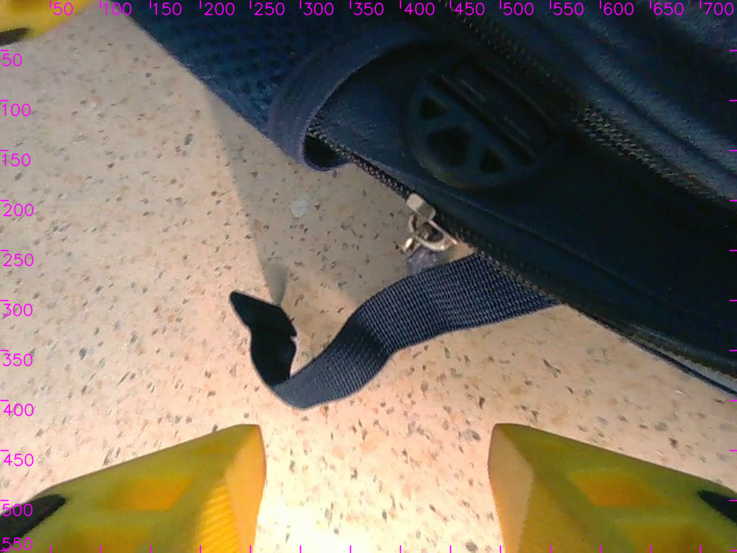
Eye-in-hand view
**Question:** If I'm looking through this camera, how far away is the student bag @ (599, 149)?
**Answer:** 8.7 cm

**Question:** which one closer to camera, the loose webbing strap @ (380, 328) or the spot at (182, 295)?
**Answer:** The loose webbing strap @ (380, 328)

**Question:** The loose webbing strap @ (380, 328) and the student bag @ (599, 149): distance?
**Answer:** 9.3 cm

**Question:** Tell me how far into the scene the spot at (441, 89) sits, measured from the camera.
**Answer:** 8.8 cm

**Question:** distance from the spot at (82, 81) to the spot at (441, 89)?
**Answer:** 21.0 cm

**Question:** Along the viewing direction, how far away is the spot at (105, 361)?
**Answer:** 19.3 cm

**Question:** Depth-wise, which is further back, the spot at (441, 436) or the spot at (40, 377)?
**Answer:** The spot at (40, 377)

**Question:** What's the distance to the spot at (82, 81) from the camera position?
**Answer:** 21.7 cm

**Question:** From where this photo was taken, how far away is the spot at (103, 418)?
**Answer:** 19.0 cm

